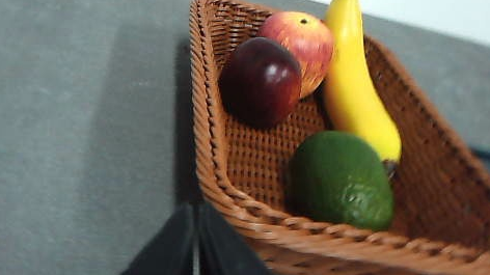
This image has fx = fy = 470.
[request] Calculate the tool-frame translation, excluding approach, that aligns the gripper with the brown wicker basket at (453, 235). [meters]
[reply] Right 0.158 meters, then down 0.108 meters
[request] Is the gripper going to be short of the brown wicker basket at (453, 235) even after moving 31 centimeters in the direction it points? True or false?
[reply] False
